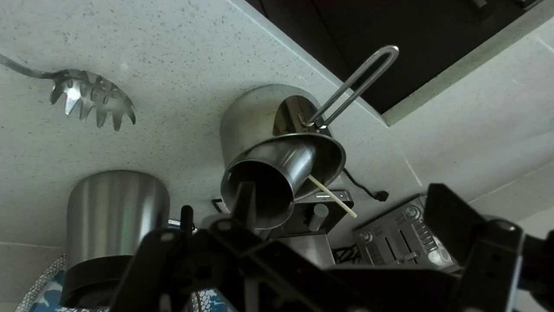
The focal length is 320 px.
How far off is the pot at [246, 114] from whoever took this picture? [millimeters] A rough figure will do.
Depth: 408 millimeters.
